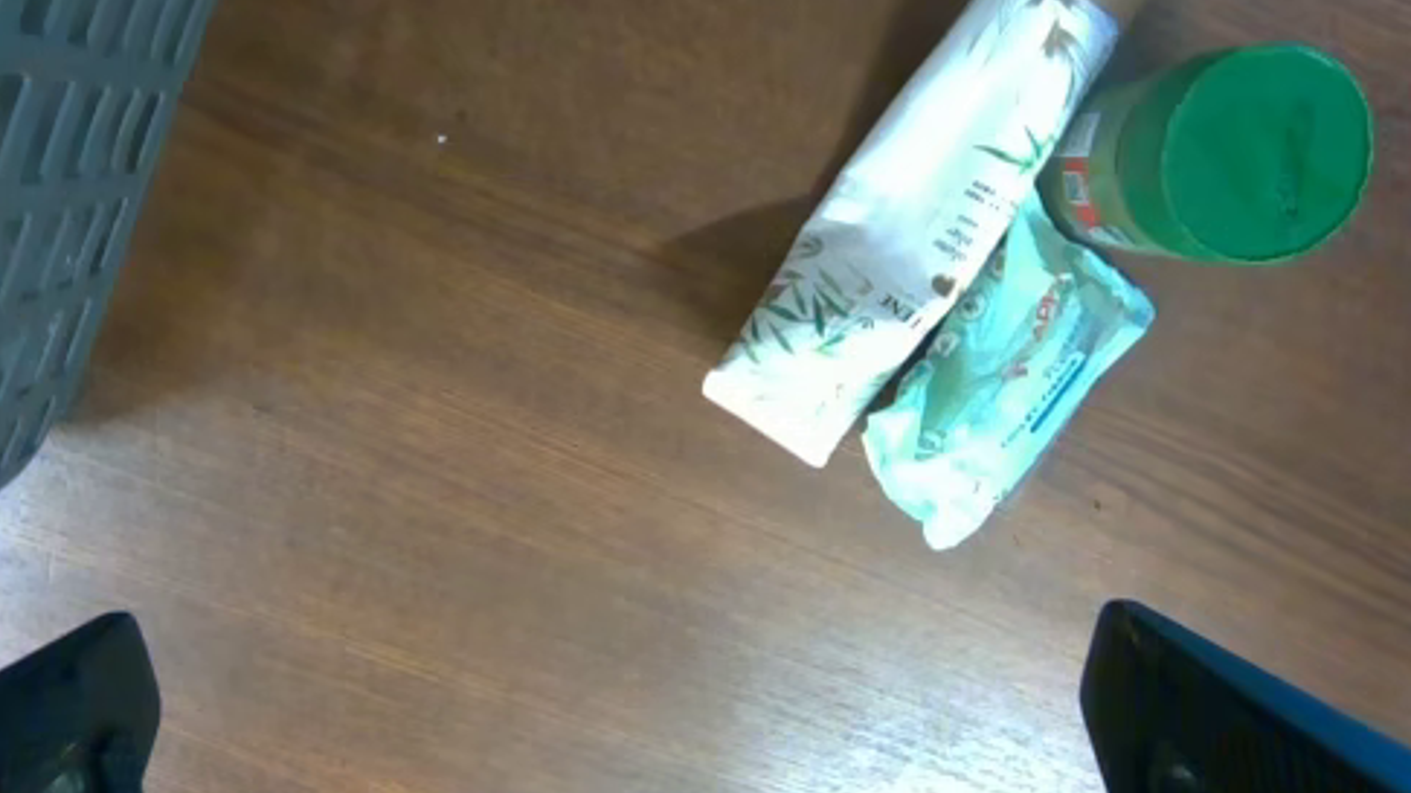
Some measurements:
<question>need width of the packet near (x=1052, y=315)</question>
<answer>approx. 58 millimeters</answer>
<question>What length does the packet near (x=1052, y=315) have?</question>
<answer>approx. 118 millimeters</answer>
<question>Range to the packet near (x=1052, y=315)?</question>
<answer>approx. 324 millimeters</answer>
